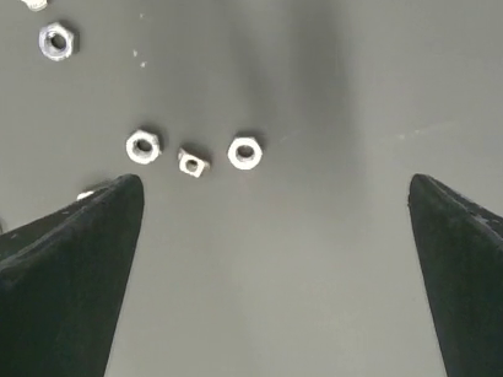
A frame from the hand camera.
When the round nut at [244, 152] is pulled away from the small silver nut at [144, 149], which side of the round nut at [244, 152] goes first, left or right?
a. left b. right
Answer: b
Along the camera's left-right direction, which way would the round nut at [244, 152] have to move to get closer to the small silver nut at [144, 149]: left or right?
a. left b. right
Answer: a
